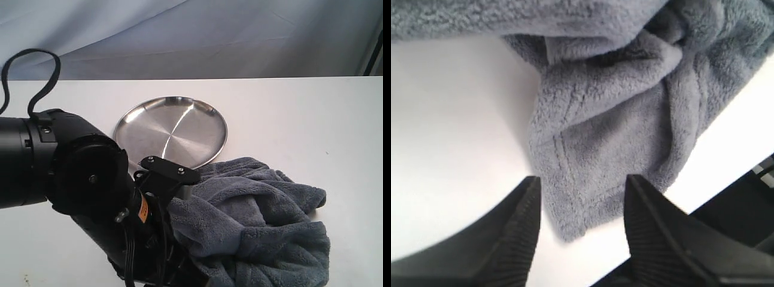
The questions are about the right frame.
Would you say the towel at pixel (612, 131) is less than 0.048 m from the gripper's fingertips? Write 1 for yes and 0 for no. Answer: 0
